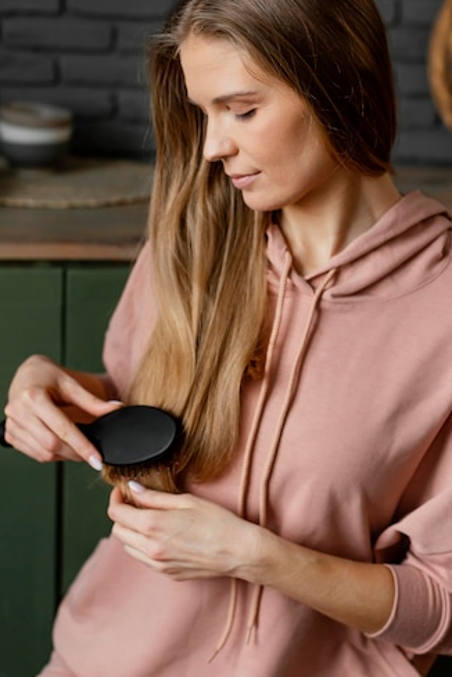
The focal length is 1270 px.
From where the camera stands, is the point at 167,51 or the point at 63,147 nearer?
the point at 167,51

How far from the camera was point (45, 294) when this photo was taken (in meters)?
1.79

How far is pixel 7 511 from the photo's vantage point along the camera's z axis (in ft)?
6.17

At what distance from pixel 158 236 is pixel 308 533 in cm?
37

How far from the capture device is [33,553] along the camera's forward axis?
191 centimetres

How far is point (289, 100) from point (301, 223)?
22 centimetres

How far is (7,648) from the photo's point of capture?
6.39ft

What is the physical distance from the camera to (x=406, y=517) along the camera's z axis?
4.51 ft

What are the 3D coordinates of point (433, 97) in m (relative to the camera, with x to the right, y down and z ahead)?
(0.38, -0.45, 2.34)

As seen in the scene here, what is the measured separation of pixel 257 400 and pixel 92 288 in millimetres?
483

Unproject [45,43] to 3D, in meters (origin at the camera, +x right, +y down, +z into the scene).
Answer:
(-0.31, -0.51, 2.20)

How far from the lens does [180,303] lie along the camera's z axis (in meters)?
1.41

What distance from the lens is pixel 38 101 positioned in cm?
224

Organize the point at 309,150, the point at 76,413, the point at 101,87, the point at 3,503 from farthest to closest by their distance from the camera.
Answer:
1. the point at 101,87
2. the point at 3,503
3. the point at 76,413
4. the point at 309,150

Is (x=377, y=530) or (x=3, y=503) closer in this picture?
(x=377, y=530)

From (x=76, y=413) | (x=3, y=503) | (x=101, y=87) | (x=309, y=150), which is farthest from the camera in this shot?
(x=101, y=87)

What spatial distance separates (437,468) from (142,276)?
16.4 inches

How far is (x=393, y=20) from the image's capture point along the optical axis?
2295 mm

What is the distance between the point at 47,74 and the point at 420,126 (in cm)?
70

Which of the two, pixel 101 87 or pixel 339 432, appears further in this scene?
pixel 101 87

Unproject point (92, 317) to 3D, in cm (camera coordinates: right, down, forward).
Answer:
(-19, -3, 182)

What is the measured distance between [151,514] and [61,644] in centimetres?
33

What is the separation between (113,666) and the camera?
57.6 inches
